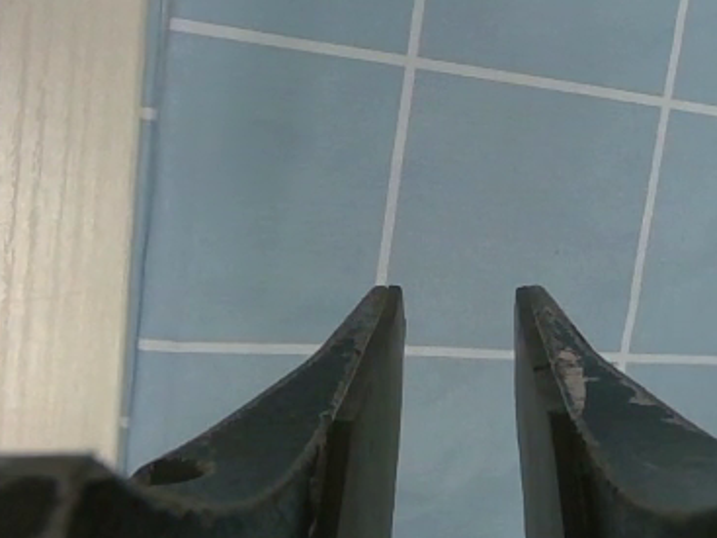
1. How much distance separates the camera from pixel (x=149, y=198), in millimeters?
about 224 millimeters
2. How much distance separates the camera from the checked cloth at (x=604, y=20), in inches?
about 9.3 inches
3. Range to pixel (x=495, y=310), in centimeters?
about 25.2 centimeters
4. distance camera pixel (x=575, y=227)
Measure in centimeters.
about 25.1 centimeters
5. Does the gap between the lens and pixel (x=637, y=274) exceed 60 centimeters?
no
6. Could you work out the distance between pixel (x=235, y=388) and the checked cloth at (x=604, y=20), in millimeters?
about 149 millimeters
